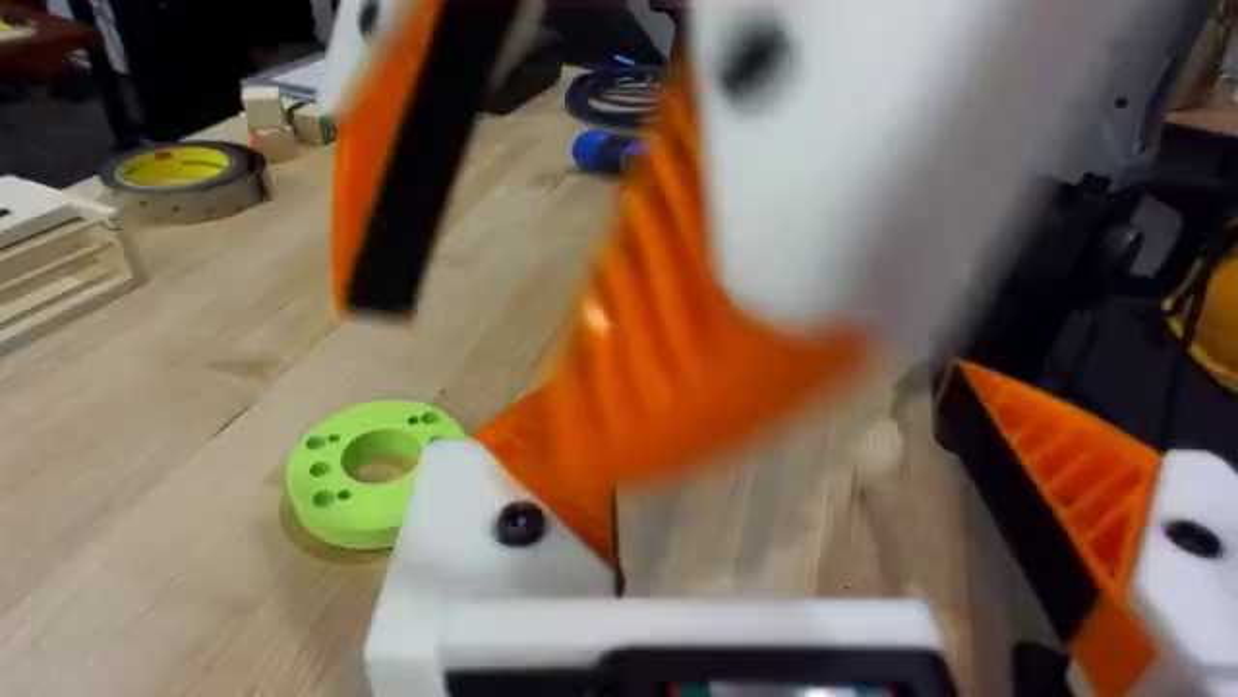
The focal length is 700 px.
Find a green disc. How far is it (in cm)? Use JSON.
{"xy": [354, 455], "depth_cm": 36.1}
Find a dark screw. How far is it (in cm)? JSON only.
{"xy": [1196, 541], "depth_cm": 9.0}
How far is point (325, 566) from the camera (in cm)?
32.2
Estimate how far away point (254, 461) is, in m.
0.37
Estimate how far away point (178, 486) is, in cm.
35.2
